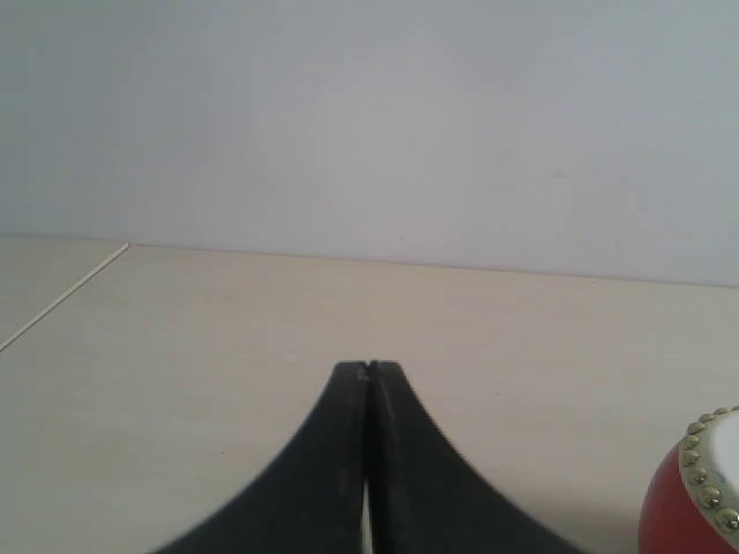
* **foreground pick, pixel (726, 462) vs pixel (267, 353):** pixel (726, 462)
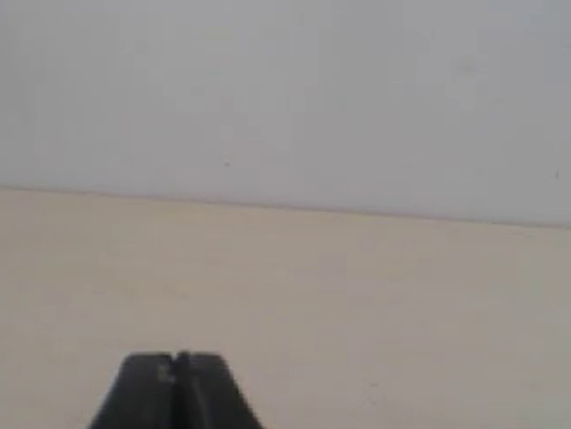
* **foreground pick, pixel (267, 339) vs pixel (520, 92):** pixel (267, 339)
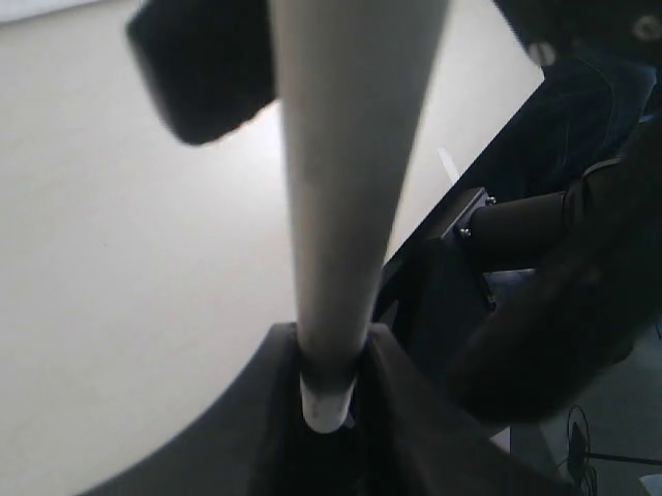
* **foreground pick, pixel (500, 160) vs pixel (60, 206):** pixel (60, 206)
